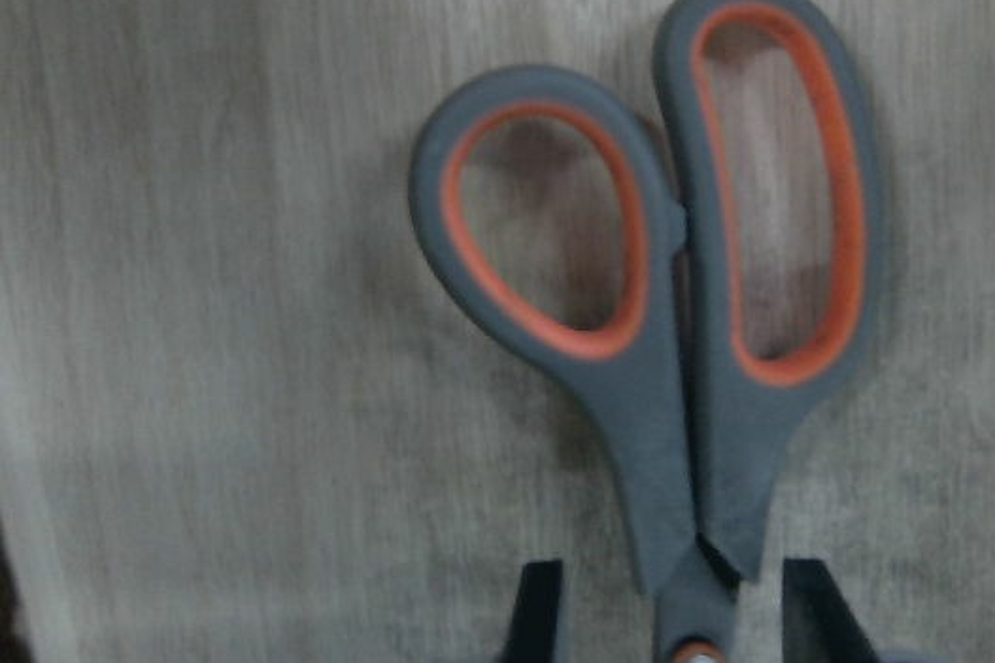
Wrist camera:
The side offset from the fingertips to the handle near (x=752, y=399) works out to 0.013m to the right.
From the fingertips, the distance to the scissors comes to 0.036m.
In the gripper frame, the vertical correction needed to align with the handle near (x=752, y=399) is 0.040m up.
